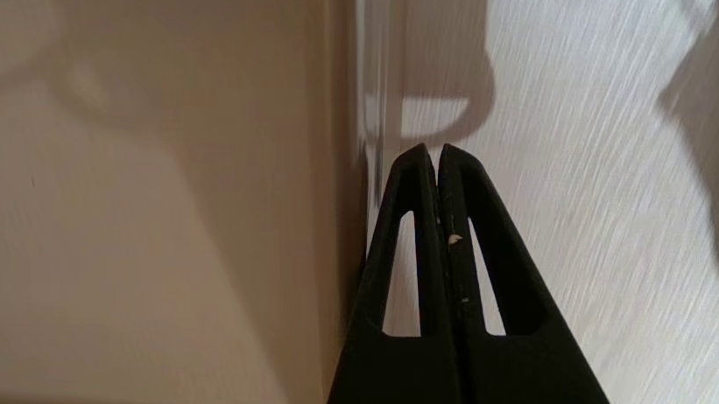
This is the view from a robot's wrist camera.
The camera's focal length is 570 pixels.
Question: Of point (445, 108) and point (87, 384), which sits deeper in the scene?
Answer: point (87, 384)

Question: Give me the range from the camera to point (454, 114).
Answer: approximately 19.3 cm

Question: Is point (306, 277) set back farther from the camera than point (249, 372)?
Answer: no

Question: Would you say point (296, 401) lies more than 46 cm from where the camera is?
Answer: no

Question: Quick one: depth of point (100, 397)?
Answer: approximately 30.1 cm

